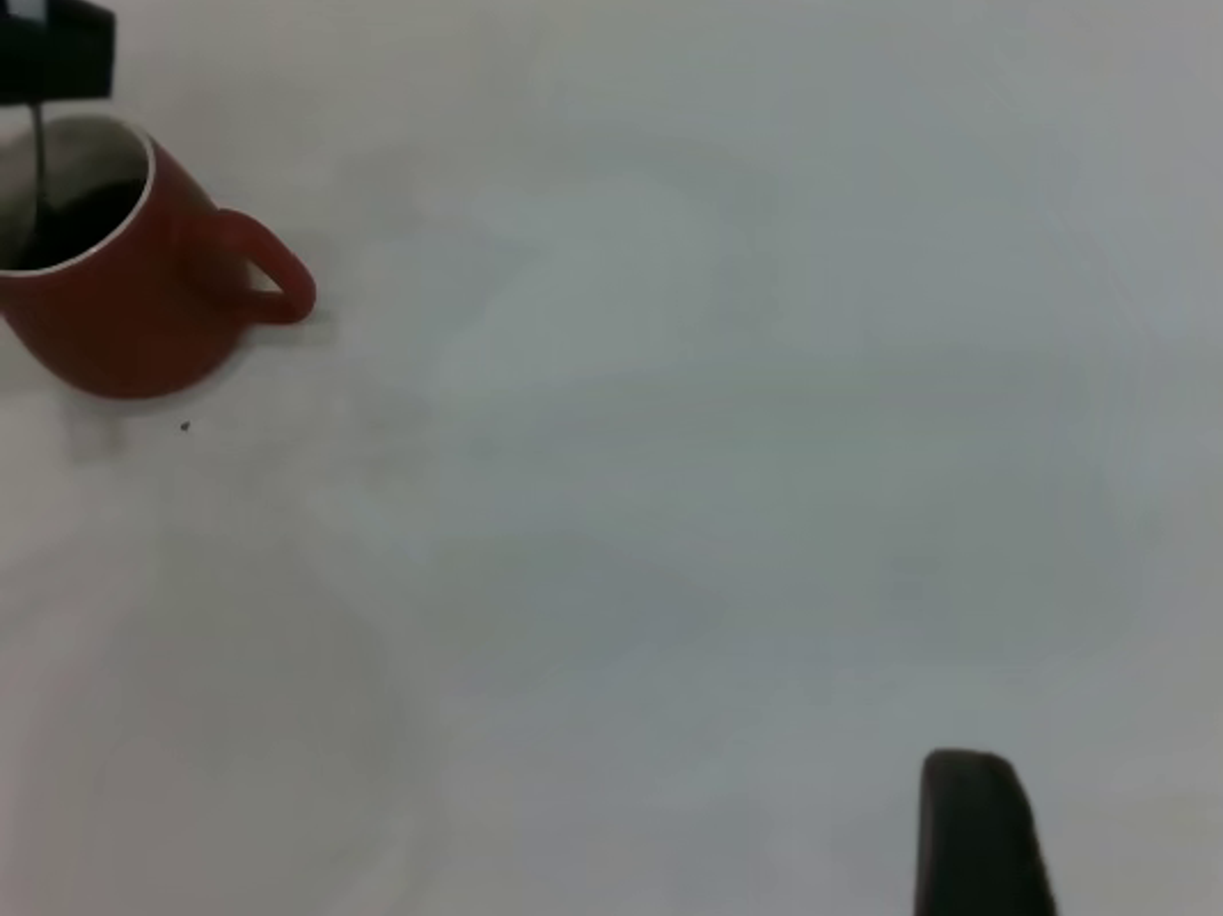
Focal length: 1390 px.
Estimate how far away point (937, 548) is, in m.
0.527
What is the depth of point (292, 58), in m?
0.688
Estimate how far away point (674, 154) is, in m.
0.635
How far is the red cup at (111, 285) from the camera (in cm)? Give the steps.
Real span ≈ 9.7 cm
Edge pixels: (47, 368), (193, 182)
Span in the image = √((193 − 47)² + (368 − 182)²) = 236 px
Distance = focal length × real span / span in the image = 1390 × 9.7 / 236 = 57.1 cm
